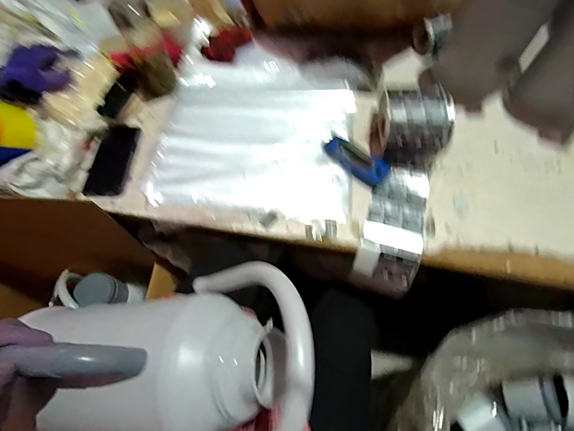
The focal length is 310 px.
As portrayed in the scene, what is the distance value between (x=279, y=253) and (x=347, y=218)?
0.953 ft

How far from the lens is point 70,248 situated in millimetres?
1037

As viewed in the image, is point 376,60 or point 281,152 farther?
point 376,60

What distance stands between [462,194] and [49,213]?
1095 millimetres

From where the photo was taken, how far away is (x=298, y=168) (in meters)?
0.603

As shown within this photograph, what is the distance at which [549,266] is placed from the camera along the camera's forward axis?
50.8 centimetres

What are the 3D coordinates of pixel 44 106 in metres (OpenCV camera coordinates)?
(-0.505, -0.228, 0.653)

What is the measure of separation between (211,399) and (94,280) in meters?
0.639

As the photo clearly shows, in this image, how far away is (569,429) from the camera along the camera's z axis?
0.602 m

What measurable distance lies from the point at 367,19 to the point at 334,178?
35.8 cm

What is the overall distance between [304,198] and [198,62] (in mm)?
451

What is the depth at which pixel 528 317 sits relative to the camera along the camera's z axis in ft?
1.932

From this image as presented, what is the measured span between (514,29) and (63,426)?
0.898 m

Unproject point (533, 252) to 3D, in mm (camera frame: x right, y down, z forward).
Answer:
(409, 62, 512)

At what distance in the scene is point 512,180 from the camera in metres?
0.583

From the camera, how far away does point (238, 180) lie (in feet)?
1.983

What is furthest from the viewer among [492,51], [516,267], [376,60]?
[376,60]

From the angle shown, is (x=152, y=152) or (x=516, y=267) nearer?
(x=516, y=267)

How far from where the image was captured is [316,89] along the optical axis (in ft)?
2.258

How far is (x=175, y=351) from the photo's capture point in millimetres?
296

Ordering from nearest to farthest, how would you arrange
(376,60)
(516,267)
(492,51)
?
(516,267)
(492,51)
(376,60)

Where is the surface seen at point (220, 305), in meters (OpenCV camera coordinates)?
(-0.071, 0.097, 0.338)

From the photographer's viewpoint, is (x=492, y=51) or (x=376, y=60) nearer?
(x=492, y=51)
